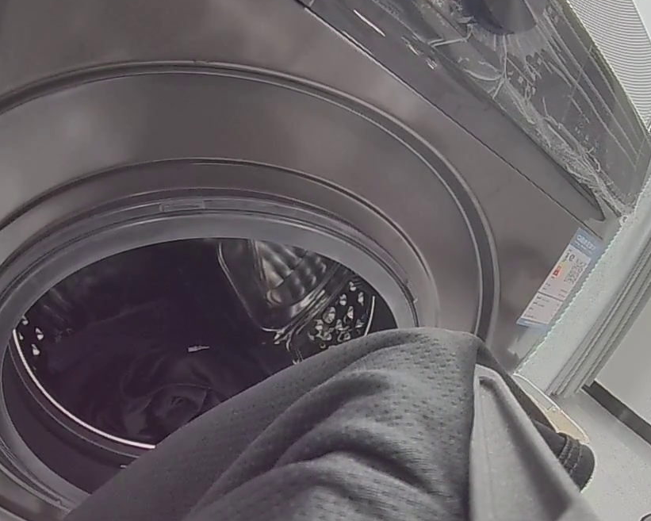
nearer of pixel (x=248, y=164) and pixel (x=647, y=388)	pixel (x=248, y=164)
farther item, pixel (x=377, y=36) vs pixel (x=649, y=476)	pixel (x=649, y=476)
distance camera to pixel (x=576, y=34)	22.0 cm
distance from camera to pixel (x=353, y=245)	25.4 cm
